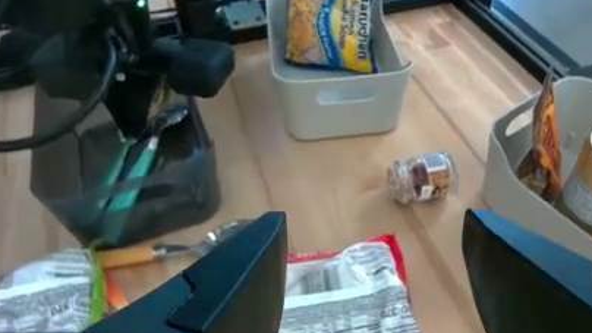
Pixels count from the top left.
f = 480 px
For the log: distance between the spot at column 277, row 267 and the spot at column 103, row 305? Give it in centimetres. Round it.
Approximately 32 cm.
Work out how far the spot at column 290, row 37 is from the spot at column 78, row 50. Give it in centimetres. Round it.
Just about 27 cm.
How far does the camera sit from the spot at column 447, row 74? Give it in centimetres. Round it.
Approximately 57 cm.
